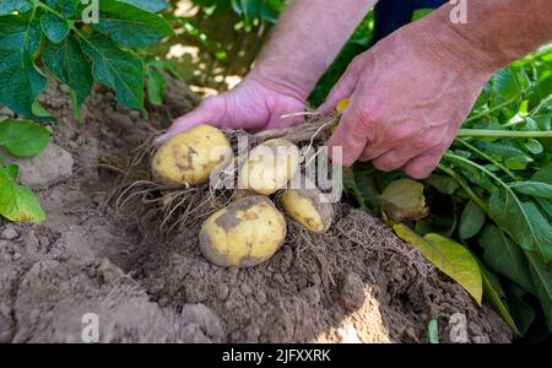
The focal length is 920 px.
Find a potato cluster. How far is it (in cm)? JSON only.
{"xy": [250, 203], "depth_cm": 81.4}
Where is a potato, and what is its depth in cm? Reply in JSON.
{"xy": [243, 233], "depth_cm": 78.8}
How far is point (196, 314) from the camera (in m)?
0.743
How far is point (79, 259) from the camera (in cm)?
78.9
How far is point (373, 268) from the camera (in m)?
0.835
